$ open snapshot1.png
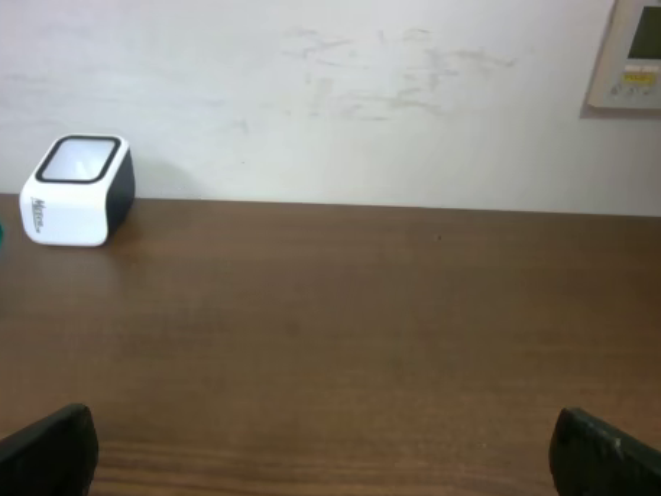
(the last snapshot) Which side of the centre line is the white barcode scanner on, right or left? left
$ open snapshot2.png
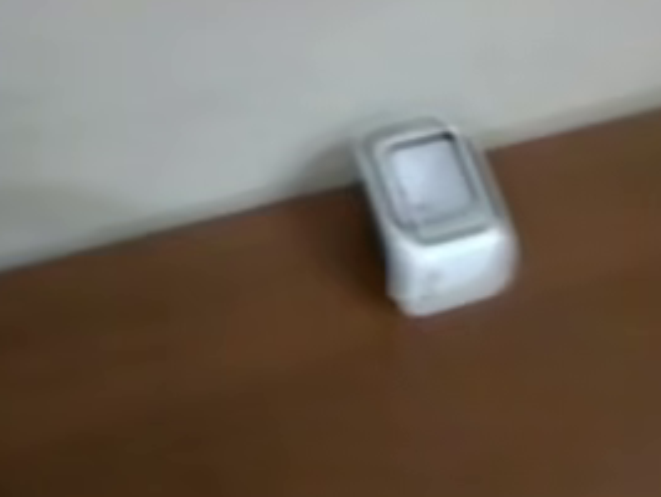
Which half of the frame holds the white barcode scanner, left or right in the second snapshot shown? right
